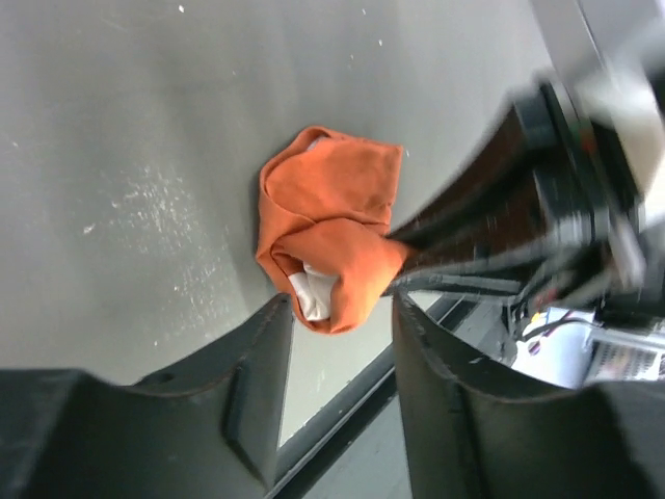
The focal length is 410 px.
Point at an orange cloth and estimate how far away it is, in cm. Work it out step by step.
Pixel: (326, 197)
Edges: (330, 333), (338, 132)
Apparent size = sqrt((338 - 330)^2 + (333 - 132)^2) = 201 px
Actual size ≈ 10.4 cm
Distance from the camera = focal length * actual size / apparent size = 410 * 10.4 / 201 = 21.2 cm
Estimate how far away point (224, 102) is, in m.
0.175
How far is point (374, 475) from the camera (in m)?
0.282
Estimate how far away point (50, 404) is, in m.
0.033
